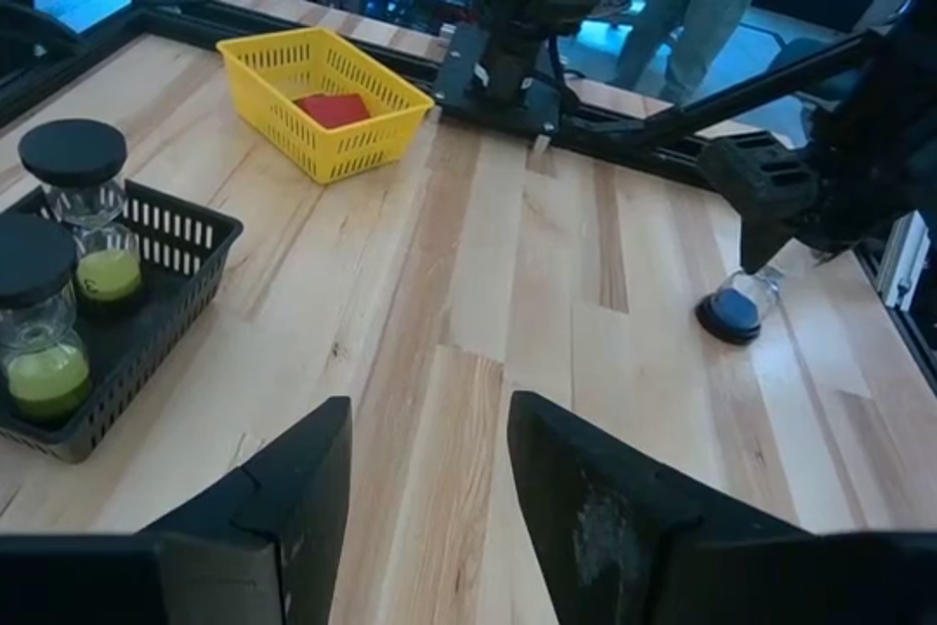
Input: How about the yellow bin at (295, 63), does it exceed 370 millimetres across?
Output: No
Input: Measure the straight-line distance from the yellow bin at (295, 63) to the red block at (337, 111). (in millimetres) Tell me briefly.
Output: Going straight from the yellow bin at (295, 63) to the red block at (337, 111) covers 84 millimetres.
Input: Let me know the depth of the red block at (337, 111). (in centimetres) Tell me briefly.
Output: The distance between the lens and the red block at (337, 111) is 47.5 centimetres.
